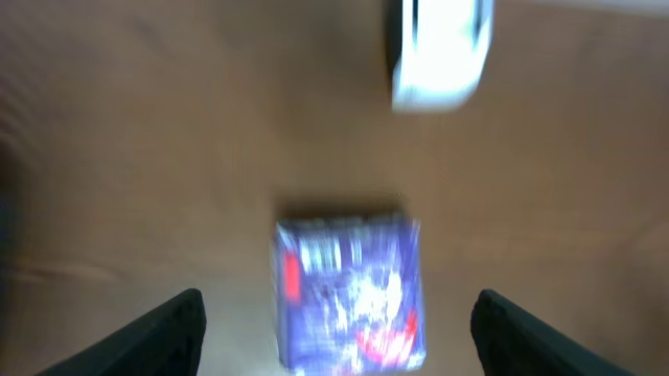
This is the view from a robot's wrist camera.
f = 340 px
**Question:** Gripper fingertips to the purple packet at pixel x=347, y=260, straight line: more than 15 cm?
**Answer:** yes

**Question:** Relative to the purple packet at pixel x=347, y=260, how far left/right, up/down and forward/back is the barcode label at pixel x=319, y=250, using the camera's directions? Answer in centimetres.
**Answer:** 2.4 left, 0.9 up, 0.1 back

